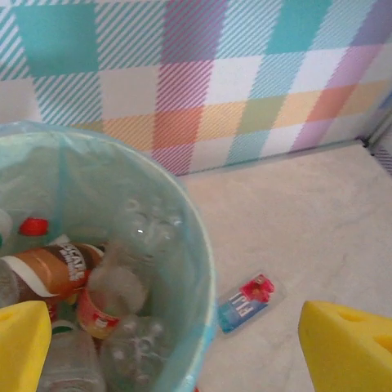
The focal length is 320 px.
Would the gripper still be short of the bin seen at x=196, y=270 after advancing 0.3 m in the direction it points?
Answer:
No
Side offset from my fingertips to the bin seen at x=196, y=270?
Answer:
The left/right displacement of the bin seen at x=196, y=270 relative to the tool tip is 0.020 m right.
